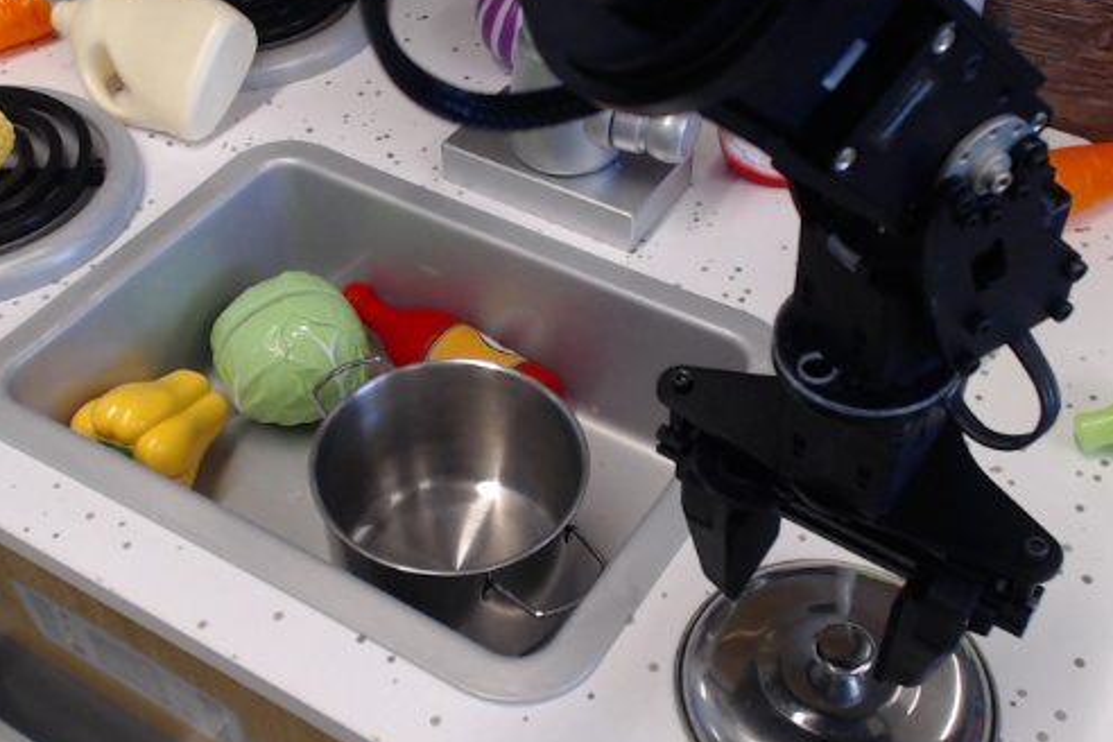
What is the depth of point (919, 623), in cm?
32.5
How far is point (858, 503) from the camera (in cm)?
31.1
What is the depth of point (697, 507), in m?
0.348
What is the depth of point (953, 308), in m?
0.250
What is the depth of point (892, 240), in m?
0.258
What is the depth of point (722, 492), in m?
0.340
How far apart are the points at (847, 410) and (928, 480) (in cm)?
5.3
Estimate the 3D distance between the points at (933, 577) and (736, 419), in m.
0.059
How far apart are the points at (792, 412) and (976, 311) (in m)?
0.057
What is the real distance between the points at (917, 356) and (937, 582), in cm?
7.0
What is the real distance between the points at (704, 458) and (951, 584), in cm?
6.6
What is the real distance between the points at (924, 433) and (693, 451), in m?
0.061
